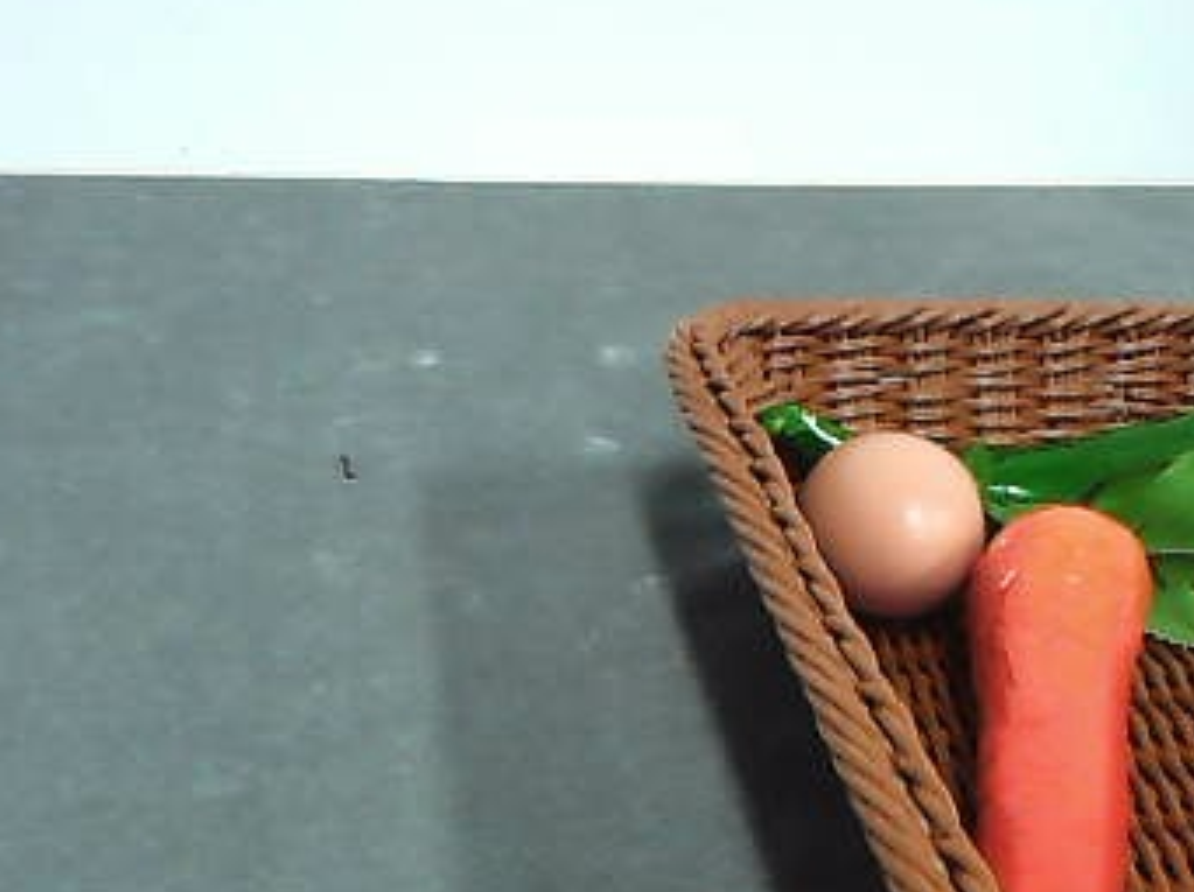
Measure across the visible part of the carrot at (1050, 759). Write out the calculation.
Actual size ≈ 2.8 cm
Endpoints: (982, 759), (1129, 759)
Size in the image = 1129 - 982 = 147 px
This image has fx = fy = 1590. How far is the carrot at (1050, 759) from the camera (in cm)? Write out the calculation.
Depth = focal length * actual size / size in the image = 1590 * 2.8 / 147 = 30.3 cm
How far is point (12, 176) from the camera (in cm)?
67.7
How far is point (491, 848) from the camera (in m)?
0.328
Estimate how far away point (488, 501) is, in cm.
45.8
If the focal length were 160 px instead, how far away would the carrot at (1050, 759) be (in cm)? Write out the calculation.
Depth = focal length * actual size / size in the image = 160 * 2.8 / 147 = 3.0 cm
